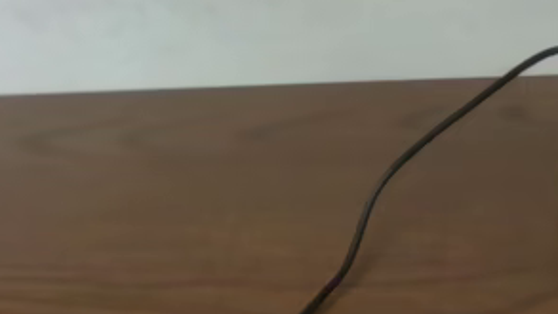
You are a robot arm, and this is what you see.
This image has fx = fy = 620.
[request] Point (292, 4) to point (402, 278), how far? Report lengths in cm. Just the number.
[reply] 32.3
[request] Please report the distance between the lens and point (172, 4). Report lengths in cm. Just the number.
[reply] 61.0
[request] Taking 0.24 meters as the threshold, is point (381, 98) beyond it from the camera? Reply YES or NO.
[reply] YES
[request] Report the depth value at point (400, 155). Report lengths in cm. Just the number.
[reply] 47.9
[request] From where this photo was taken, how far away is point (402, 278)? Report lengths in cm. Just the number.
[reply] 35.3
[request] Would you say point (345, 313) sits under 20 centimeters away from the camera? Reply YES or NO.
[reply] NO
